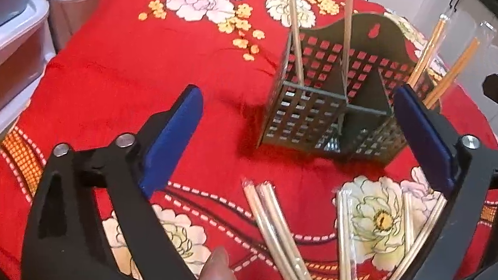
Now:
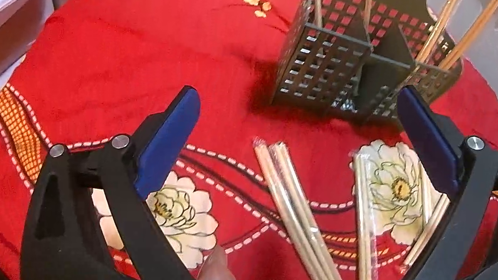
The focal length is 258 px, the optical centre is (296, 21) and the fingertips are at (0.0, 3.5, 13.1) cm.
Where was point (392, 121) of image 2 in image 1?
[375, 158]
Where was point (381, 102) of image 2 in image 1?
[362, 143]
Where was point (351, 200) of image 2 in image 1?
[333, 232]
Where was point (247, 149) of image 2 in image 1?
[237, 189]
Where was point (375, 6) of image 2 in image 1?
[354, 54]
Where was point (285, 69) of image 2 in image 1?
[269, 117]
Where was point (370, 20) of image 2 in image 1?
[349, 68]
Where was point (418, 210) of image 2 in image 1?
[400, 238]
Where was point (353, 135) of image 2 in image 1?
[336, 173]
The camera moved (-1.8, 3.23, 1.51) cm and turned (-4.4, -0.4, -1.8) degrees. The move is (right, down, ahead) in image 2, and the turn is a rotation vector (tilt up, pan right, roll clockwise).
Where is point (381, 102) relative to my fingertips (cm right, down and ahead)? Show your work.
Match in image 1: (362, 143)
Lens distortion: large, but it mostly cancels out here
Without the rotation = (362, 143) rotated by (4.4, 0.4, 1.8) degrees = (358, 122)
Shift in x = 358 − 381 = -23 px
Pixels from centre = 358 − 296 = 62 px
Depth = (focal length × move right − pixels from centre × move ahead) / shift = (258 × (-1.8) − 62 × 1.51) / (-23) = (-464.4 − 93.62) / (-23) = -558.02 / (-23) = 24.3 cm
Right of the camera ≈ 8.7 cm
Down from the camera ≈ 8.3 cm
From the fingertips = (right, down, depth) − fingertips = (8.7, 8.3, 24.3) − (0.0, 3.5, 13.1) = (8.7, 4.8, 11.2) cm
Between the fingers? no
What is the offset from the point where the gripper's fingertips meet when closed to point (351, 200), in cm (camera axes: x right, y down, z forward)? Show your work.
Match in image 1: (333, 232)
Lens distortion: too large to triangulate
Depth by eye ≈ 18.6 cm
Right of the camera ≈ 4.9 cm
Down from the camera ≈ 16.1 cm
From the fingertips = (right, down, depth) − fingertips = (4.9, 16.1, 18.6) − (0.0, 3.5, 13.1) = (4.9, 12.6, 5.5) cm
Between the fingers? no
